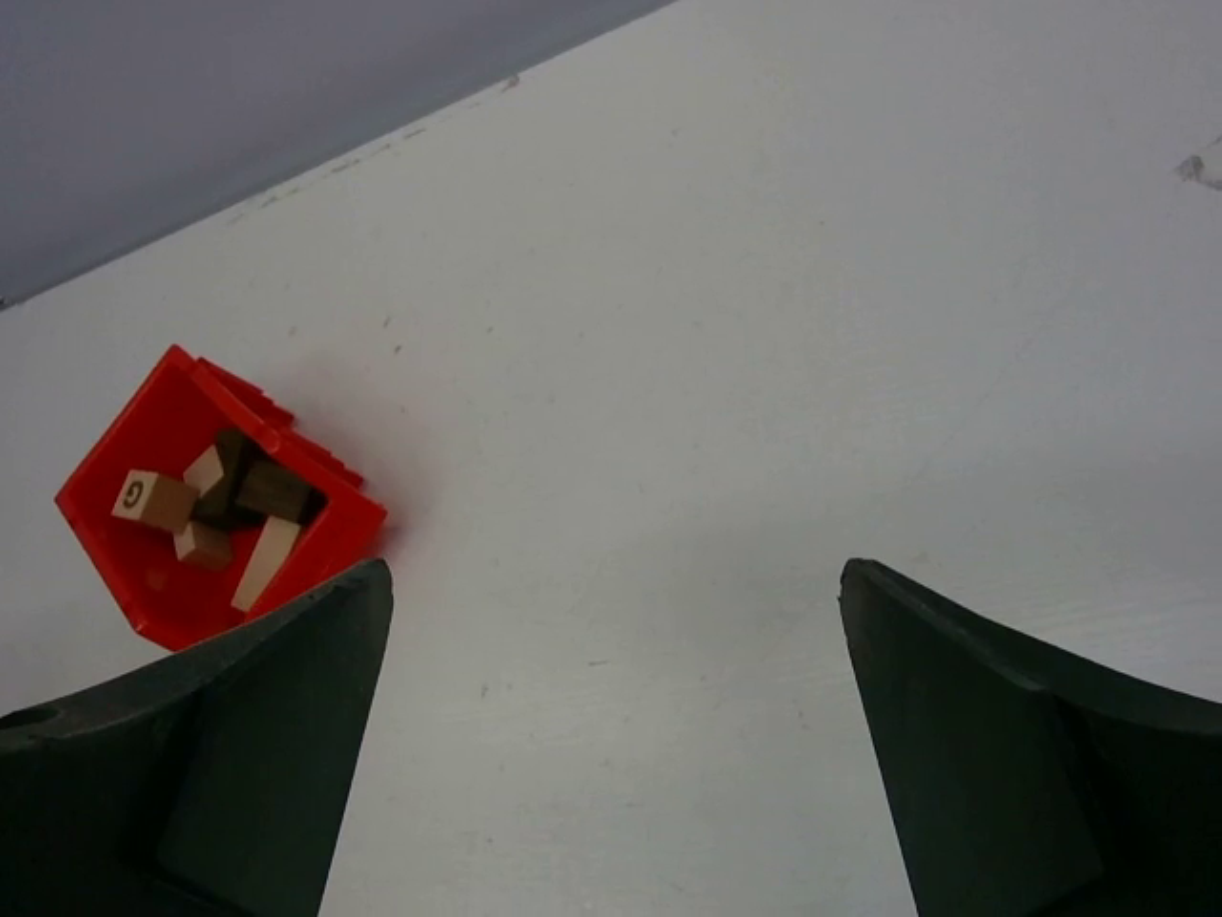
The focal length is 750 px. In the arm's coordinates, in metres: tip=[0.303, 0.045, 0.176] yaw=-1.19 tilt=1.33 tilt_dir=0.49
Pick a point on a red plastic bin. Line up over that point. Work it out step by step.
Red plastic bin: pixel (176, 602)
Where the gripper would land: (812, 688)
Gap right in the picture ≈ -0.337 m
Gap up in the picture ≈ 0.060 m
Picture right, in the arm's axes = (cos(yaw), sin(yaw)) = (cos(-1.19), sin(-1.19)) = (0.372, -0.928)
Picture up, in the arm's axes = (-sin(yaw), cos(yaw)) = (0.928, 0.372)
Move = gap right × picture right + gap up × picture up = -0.337 × (0.372, -0.928) + 0.060 × (0.928, 0.372) = (-0.070, 0.335) m
Goal = tip + move = (0.303, 0.045) + (-0.070, 0.335) = (0.233, 0.380) m
Distance to move = √((-0.070)² + 0.335²) = 0.342 m
Lined up before the move (within 0.02 m)? 0.342 ≥ 0.02, so no
